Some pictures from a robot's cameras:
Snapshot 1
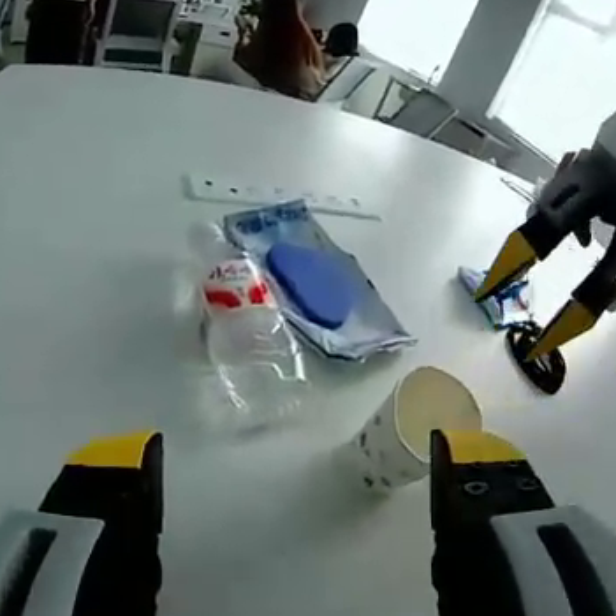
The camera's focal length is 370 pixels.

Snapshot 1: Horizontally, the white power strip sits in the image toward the left.
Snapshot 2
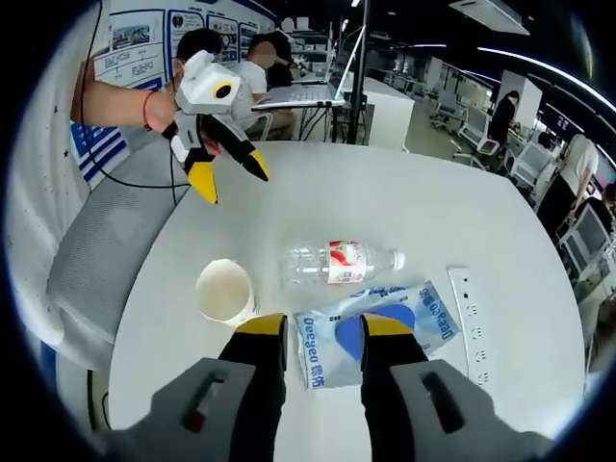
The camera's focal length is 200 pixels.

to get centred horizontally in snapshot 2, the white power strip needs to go left.
